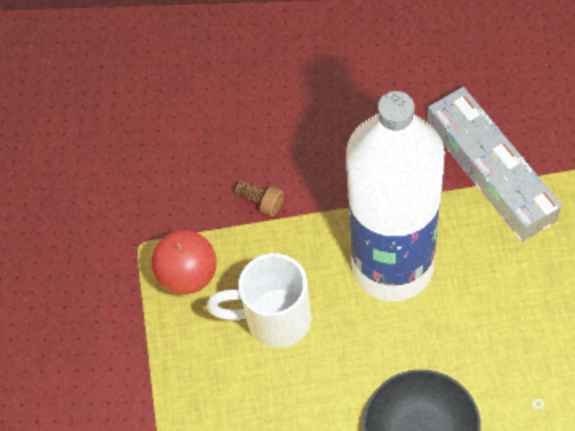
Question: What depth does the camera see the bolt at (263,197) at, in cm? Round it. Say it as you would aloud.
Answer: One hundred thirty-three centimetres.

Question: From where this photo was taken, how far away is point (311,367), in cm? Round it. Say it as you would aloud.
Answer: One hundred twenty-six centimetres.

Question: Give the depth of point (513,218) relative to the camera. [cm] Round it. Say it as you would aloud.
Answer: One hundred thirty centimetres.

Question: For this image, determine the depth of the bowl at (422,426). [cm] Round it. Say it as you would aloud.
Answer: One hundred twenty-two centimetres.

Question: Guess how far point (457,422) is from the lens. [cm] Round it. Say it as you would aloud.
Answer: One hundred twenty-two centimetres.

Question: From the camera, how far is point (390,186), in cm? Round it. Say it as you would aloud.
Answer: One hundred eight centimetres.

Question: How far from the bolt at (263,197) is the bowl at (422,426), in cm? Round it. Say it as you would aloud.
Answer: Thirty centimetres.

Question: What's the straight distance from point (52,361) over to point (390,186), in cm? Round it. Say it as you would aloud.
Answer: Forty-three centimetres.

